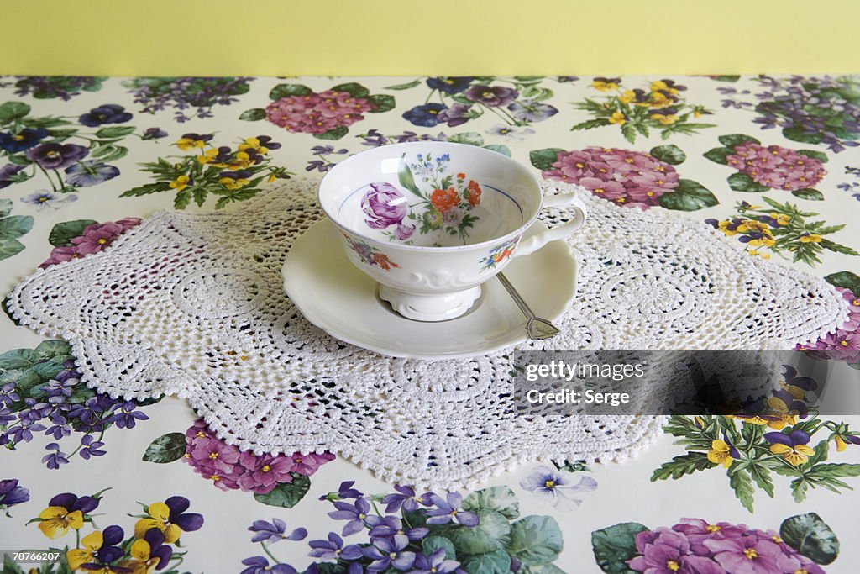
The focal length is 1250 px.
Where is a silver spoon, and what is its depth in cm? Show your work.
Location: (533, 321)
Edges: (497, 275), (548, 337)
Apparent size = sqrt((548 - 497)^2 + (337 - 275)^2) = 80 px
True size ≈ 3.9 cm
Depth = focal length * true size / apparent size = 1250 * 3.9 / 80 = 60.9 cm
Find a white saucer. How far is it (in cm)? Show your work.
Location: (408, 337)
Edges: (287, 293), (566, 307)
Apparent size = sqrt((566 - 287)^2 + (307 - 293)^2) = 279 px
True size ≈ 13.8 cm
Depth = focal length * true size / apparent size = 1250 * 13.8 / 279 = 61.8 cm
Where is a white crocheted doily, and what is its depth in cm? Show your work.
Location: (382, 402)
Edges: (27, 324), (839, 324)
Apparent size = 839 - 27 = 812 px
True size ≈ 40.8 cm
Depth = focal length * true size / apparent size = 1250 * 40.8 / 812 = 62.8 cm
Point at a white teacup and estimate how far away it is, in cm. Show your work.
Location: (437, 221)
Edges: (329, 218), (579, 223)
Apparent size = sqrt((579 - 329)^2 + (223 - 218)^2) = 250 px
True size ≈ 12.8 cm
Depth = focal length * true size / apparent size = 1250 * 12.8 / 250 = 64.0 cm
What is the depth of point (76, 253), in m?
0.691
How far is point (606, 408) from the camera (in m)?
0.583
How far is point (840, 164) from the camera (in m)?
0.796
